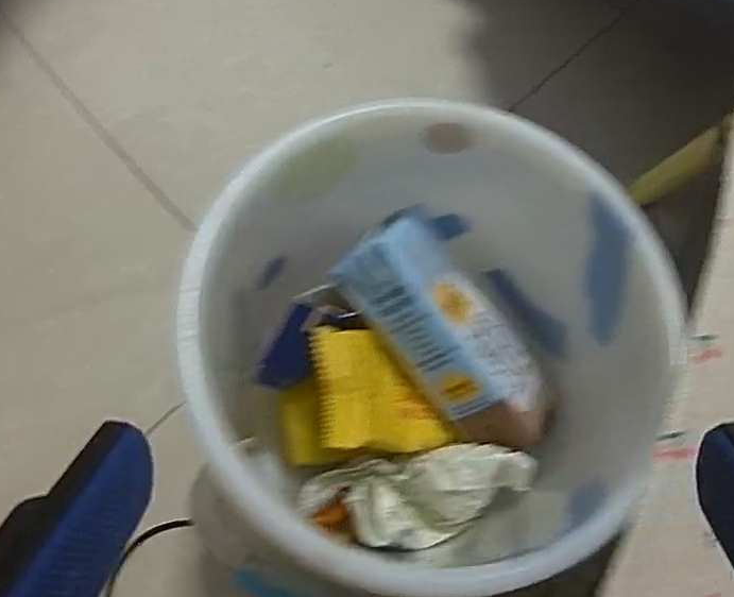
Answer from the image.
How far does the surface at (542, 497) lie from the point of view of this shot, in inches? 11.0 in.
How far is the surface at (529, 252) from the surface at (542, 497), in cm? 11.6 cm.
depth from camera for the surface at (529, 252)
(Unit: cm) 30.7 cm.
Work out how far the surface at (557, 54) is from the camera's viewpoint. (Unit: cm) 69.5 cm.
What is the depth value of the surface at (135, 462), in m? 0.100 m.
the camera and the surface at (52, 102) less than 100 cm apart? Yes.
